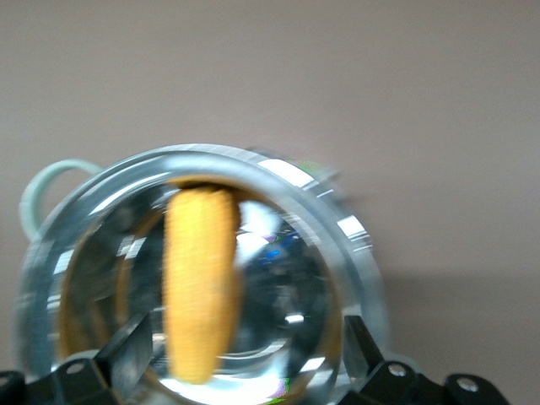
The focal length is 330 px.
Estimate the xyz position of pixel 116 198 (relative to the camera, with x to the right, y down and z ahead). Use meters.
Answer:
(-0.103, -0.003, 0.215)

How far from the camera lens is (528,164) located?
304 millimetres

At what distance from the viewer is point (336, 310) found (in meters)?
0.24

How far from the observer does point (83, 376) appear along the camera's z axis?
10.2 centimetres

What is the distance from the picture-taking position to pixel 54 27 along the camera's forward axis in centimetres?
37.3

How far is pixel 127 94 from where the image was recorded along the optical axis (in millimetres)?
358

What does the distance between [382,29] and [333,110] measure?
95 millimetres

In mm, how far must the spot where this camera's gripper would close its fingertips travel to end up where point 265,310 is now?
122

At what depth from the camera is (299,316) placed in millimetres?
273

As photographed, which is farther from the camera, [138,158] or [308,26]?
[308,26]

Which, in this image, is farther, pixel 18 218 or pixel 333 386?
pixel 18 218

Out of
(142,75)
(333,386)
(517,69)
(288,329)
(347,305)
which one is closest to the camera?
(347,305)

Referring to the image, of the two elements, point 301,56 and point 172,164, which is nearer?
point 172,164

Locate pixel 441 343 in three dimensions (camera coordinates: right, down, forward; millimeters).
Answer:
(162, 134, 309)

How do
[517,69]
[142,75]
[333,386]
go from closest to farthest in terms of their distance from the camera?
1. [333,386]
2. [517,69]
3. [142,75]

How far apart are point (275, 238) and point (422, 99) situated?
0.654 ft

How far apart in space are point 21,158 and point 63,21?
6.48 inches

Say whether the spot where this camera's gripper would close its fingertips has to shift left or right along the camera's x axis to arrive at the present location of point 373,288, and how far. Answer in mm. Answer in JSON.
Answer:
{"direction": "right", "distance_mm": 71}

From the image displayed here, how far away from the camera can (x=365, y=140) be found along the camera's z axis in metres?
0.32

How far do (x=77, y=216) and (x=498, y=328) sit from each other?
368mm

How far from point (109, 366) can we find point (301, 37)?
33.2cm

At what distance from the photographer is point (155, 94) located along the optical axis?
354 mm

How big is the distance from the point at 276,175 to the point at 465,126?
224 mm

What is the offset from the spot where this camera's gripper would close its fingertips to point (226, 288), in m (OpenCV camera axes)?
(-0.019, -0.004, 0.049)

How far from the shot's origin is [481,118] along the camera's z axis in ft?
1.02

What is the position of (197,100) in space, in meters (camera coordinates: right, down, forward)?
(-0.080, -0.110, 0.348)

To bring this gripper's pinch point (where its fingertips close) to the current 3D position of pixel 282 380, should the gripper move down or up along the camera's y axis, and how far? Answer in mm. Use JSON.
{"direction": "down", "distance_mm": 76}
